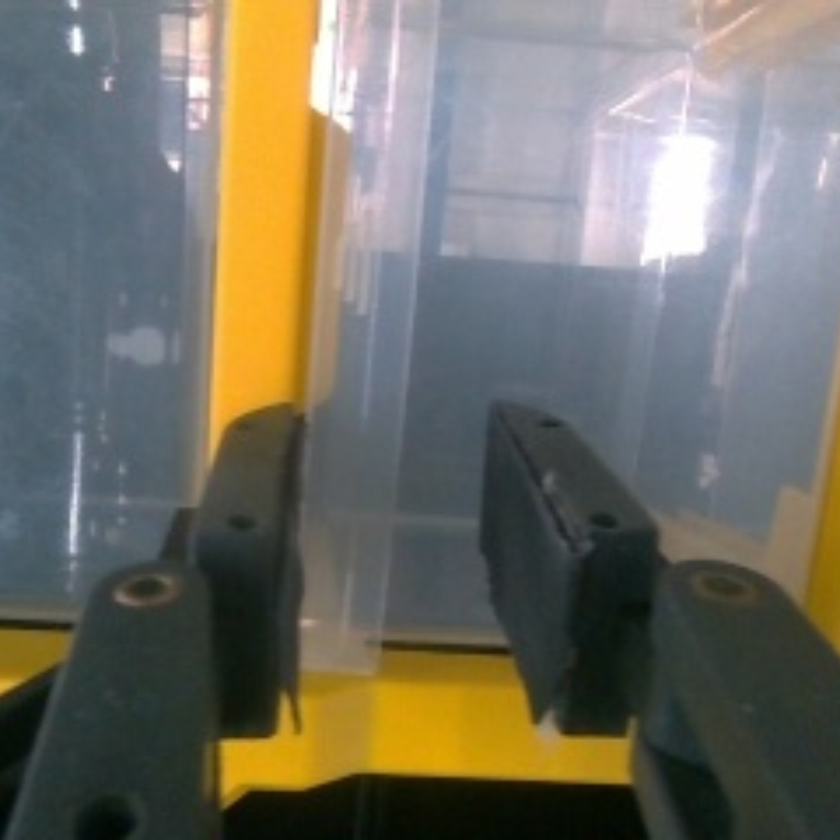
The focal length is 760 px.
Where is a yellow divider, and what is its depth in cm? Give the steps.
Position in the image: (260, 211)
Edge pixels: (220, 224), (311, 227)
Size in the image = √((311 − 220)² + (227 − 224)²) = 91 px
True size ≈ 1.2 cm
Distance from the camera = focal length × true size / size in the image = 760 × 1.2 / 91 = 10.0 cm
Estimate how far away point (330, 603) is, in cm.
10.8
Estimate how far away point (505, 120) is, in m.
0.112
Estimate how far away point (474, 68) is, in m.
0.110
